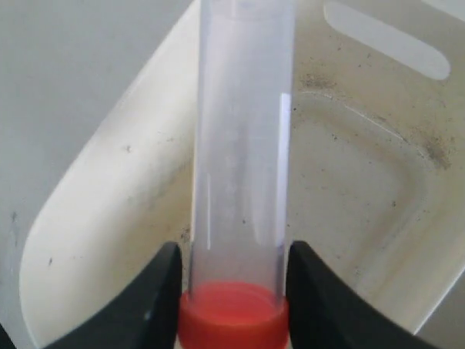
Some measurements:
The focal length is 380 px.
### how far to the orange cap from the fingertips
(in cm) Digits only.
2.4

